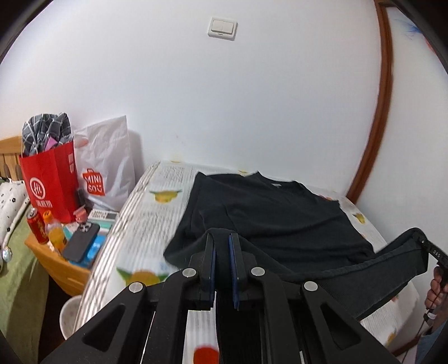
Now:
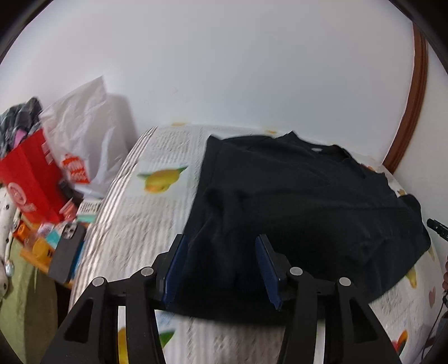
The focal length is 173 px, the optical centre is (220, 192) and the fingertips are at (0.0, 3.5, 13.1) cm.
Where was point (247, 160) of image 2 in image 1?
[221, 189]
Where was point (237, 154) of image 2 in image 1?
[215, 186]
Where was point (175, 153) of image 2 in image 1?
[174, 181]
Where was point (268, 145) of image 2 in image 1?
[239, 181]
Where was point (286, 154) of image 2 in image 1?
[251, 187]
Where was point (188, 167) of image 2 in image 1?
[182, 191]
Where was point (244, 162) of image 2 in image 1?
[218, 190]
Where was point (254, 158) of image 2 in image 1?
[226, 188]
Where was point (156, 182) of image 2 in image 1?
[161, 197]
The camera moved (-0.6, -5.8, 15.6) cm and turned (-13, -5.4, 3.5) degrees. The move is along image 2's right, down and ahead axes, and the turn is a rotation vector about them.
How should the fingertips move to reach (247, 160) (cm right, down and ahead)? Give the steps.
Same point in image 1: (221, 189)
Lens distortion: too large to triangulate
Depth by eye ~ 28.6 cm
Right of the camera ~ 4.6 cm
Down from the camera ~ -5.5 cm
Offset = (right, down, depth) - fingertips = (4.6, -5.5, 28.6) - (0.0, 3.5, 13.1) = (4.6, -9.0, 15.5) cm
Would the fingertips close on that exact spot? no
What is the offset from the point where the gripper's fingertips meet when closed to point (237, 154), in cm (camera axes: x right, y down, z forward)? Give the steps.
Same point in image 1: (215, 186)
Lens distortion: too large to triangulate
Depth by eye ~ 29.1 cm
Right of the camera = (x - centre x) * depth / focal length = (237 - 220) * 29.1 / 173 = 2.9 cm
Down from the camera = (y - centre y) * depth / focal length = (154 - 192) * 29.1 / 173 = -6.4 cm
Offset = (right, down, depth) - fingertips = (2.9, -6.4, 29.1) - (0.0, 3.5, 13.1) = (2.9, -9.9, 16.0) cm
Would the fingertips close on that exact spot? no
